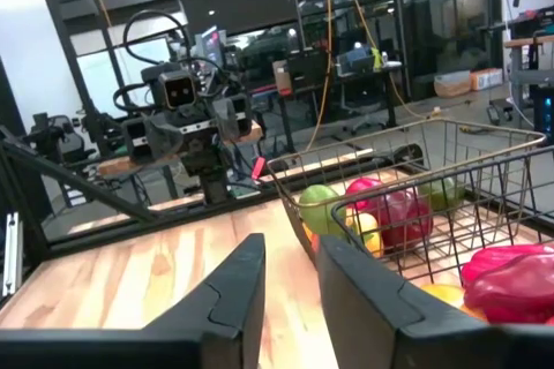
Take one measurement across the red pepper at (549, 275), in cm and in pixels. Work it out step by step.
True size ≈ 4.3 cm
Endpoints: (547, 254), (553, 314)
Size in pixels = √((553 − 547)² + (314 − 254)²) = 60 px
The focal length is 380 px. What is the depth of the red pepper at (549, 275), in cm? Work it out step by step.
Depth = focal length × true size / size in pixels = 380 × 4.3 / 60 = 27.2 cm
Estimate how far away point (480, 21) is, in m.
4.67
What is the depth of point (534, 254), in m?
0.30
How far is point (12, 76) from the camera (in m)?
3.67
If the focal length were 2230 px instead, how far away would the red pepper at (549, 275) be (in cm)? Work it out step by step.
Depth = focal length × true size / size in pixels = 2230 × 4.3 / 60 = 159.8 cm
